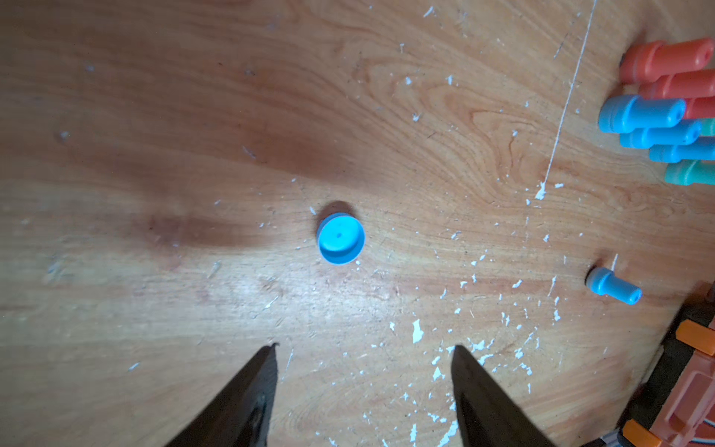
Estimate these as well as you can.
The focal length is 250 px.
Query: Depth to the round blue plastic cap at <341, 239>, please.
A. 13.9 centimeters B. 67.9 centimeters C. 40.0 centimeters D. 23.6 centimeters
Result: A. 13.9 centimeters
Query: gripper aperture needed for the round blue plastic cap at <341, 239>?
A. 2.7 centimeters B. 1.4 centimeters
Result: A. 2.7 centimeters
